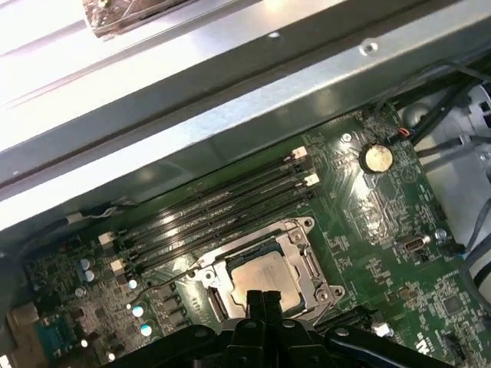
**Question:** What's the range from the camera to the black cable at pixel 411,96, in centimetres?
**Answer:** The distance from the camera to the black cable at pixel 411,96 is 24.3 cm.

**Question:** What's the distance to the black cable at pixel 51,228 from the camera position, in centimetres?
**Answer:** In camera coordinates, the black cable at pixel 51,228 has a depth of 17.2 cm.

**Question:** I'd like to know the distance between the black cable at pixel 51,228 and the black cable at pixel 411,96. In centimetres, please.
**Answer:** Measured in 3D, the distance from the black cable at pixel 51,228 to the black cable at pixel 411,96 is 27.3 cm.

